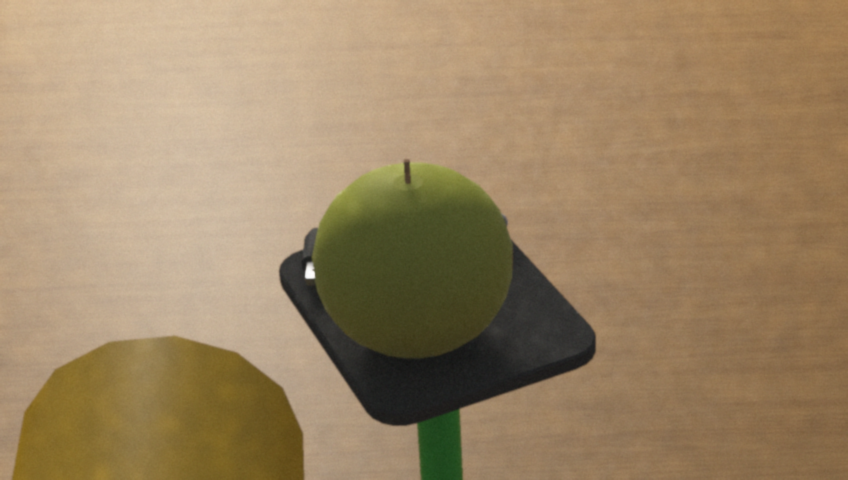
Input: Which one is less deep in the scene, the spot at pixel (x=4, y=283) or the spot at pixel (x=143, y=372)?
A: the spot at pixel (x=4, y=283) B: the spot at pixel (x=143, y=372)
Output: B
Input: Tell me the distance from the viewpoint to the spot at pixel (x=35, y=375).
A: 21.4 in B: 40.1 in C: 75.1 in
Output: B
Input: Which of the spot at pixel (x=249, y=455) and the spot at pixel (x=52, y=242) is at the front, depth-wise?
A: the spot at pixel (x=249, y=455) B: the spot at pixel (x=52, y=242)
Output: A
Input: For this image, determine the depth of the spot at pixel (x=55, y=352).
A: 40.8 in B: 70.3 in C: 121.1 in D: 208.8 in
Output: A
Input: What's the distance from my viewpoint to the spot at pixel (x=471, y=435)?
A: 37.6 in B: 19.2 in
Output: A
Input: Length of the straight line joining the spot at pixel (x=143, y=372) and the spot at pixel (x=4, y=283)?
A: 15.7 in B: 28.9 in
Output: B
